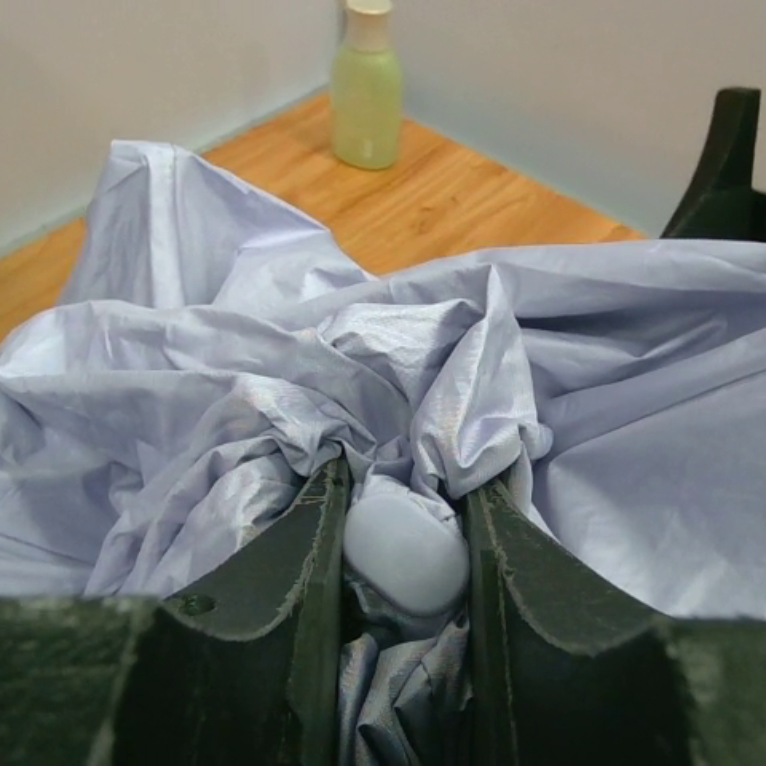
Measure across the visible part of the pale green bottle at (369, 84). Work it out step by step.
Physical size ~ 8.0 cm
Edge pixels: (331, 84), (401, 84)
Size in pixels = 401 - 331 = 70 px
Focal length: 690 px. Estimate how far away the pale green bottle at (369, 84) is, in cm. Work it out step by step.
Depth = focal length * physical size / size in pixels = 690 * 8.0 / 70 = 78.9 cm
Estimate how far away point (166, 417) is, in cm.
15.5
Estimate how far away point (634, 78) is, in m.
0.769
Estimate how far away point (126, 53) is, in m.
0.718
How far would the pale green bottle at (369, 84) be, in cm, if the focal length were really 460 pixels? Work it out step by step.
Depth = focal length * physical size / size in pixels = 460 * 8.0 / 70 = 52.6 cm
